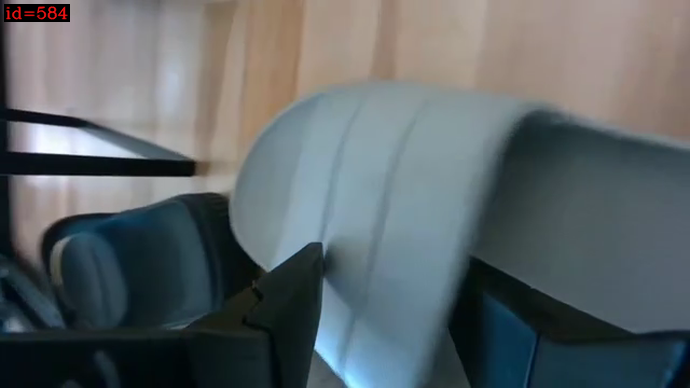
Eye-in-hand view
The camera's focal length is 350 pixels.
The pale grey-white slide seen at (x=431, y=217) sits 3 inches from the camera.
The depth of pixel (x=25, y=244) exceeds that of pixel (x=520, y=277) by 14 inches.
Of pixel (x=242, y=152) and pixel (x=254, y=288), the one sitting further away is pixel (x=242, y=152).
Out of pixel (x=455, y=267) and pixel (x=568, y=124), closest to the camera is pixel (x=455, y=267).
